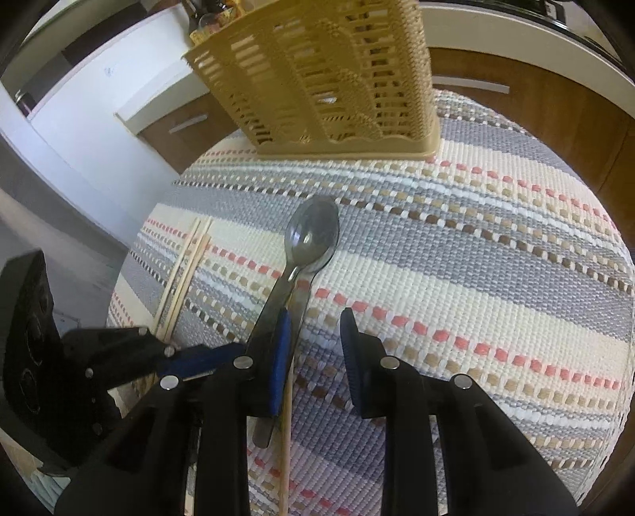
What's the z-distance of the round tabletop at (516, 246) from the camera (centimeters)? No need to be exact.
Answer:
Its depth is about 12 centimeters.
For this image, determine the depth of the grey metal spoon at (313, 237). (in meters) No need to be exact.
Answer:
Close to 0.16 meters.
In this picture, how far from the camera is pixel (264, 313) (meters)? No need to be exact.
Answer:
Pixel (264, 313) sits about 0.16 meters away.
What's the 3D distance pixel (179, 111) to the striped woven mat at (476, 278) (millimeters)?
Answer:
About 531 millimeters.
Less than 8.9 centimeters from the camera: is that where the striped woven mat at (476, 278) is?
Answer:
Nope
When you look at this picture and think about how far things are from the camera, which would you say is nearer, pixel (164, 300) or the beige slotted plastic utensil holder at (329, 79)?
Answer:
The beige slotted plastic utensil holder at (329, 79) is nearer the lens.
